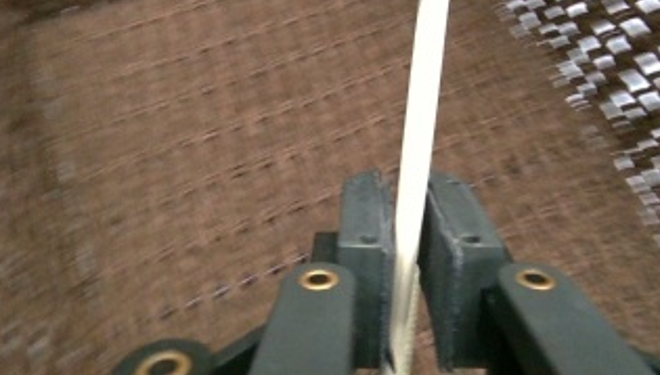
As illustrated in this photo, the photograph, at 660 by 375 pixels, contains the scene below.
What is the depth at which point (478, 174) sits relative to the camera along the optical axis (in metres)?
0.214

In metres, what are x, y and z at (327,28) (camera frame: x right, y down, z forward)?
(-0.001, -0.088, 0.252)

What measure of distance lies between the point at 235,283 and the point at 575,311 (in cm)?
15.5

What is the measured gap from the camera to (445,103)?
231mm

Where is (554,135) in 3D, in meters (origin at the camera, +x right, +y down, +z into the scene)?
(0.113, -0.026, 0.222)

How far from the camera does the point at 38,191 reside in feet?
0.640

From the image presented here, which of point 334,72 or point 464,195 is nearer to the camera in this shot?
point 464,195

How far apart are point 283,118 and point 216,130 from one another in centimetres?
3.3

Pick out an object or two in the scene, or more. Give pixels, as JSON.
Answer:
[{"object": "thin hanger bar", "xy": [424, 89]}]

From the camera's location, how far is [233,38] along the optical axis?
249 millimetres

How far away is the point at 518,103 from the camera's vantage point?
0.230 m

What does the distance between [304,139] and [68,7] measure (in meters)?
0.154

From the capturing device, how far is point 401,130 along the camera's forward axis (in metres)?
0.225

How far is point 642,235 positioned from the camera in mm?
199

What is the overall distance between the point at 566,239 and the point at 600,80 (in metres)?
0.080

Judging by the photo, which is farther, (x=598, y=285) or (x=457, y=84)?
(x=457, y=84)

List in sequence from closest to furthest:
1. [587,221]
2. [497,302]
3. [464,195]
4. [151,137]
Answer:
[497,302]
[464,195]
[587,221]
[151,137]

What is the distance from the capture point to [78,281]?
0.194 metres
